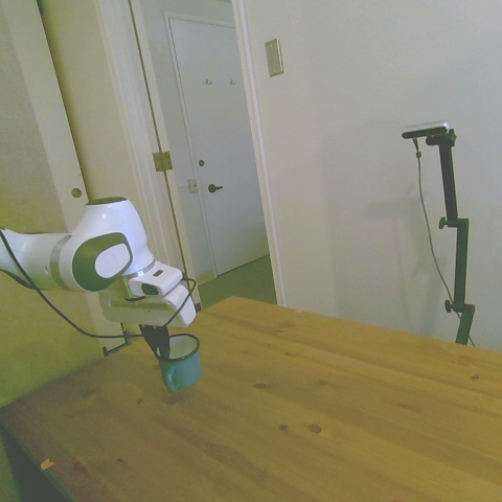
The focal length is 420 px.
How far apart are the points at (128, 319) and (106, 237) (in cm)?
22.2
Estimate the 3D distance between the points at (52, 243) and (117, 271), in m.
0.11
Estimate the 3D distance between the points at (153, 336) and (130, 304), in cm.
7.9
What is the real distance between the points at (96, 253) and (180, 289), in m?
0.17
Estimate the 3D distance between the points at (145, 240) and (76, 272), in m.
0.15
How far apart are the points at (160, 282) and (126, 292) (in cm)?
6.9
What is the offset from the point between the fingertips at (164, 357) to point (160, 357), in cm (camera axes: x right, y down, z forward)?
-0.5, -0.3, -1.0
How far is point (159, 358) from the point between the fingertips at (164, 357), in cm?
1.2
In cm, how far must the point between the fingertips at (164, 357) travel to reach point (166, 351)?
1.9
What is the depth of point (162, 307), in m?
0.77
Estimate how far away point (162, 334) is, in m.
0.82
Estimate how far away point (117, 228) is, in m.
0.69
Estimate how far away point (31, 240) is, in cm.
67.0
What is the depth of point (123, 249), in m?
0.68
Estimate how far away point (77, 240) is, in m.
0.64
